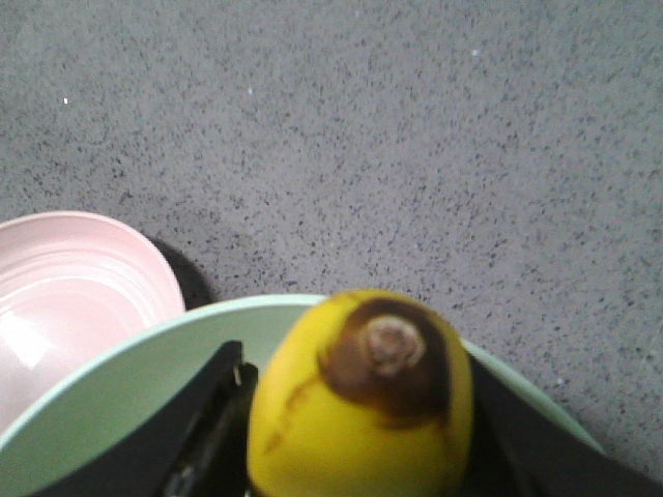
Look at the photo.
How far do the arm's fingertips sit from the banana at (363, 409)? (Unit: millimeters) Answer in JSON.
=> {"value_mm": 46}
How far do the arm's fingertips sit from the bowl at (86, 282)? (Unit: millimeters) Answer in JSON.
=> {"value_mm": 222}
